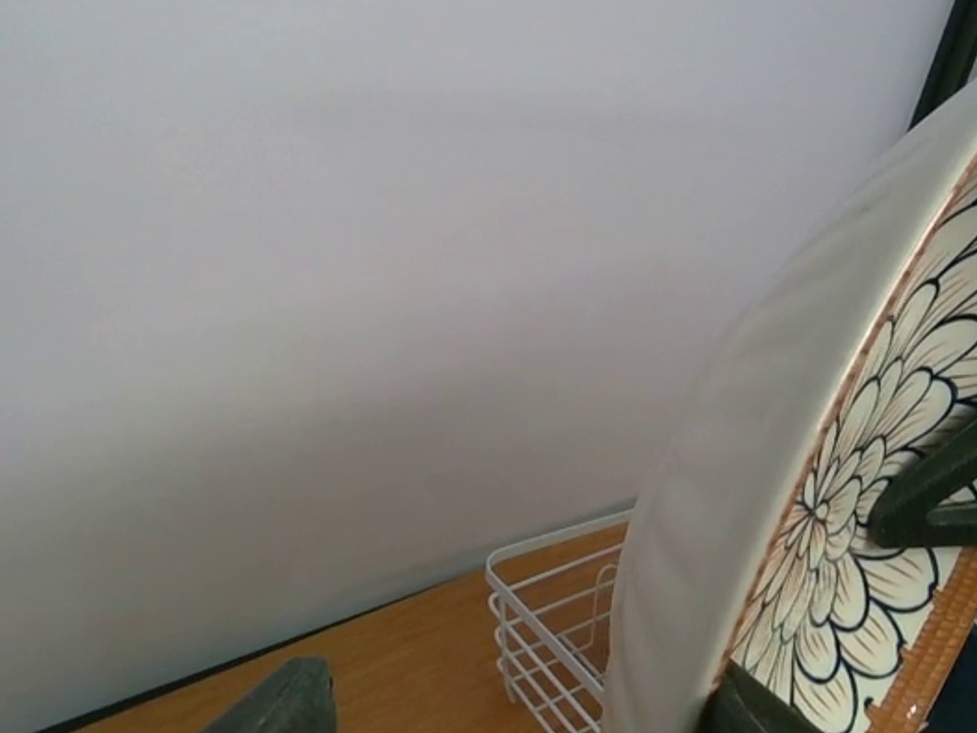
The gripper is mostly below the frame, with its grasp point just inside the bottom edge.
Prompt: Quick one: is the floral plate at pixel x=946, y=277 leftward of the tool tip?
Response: No.

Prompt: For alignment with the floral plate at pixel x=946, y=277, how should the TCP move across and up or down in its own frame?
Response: Right 104 millimetres, up 35 millimetres.

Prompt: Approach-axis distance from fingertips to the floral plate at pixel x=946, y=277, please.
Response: 99 millimetres.

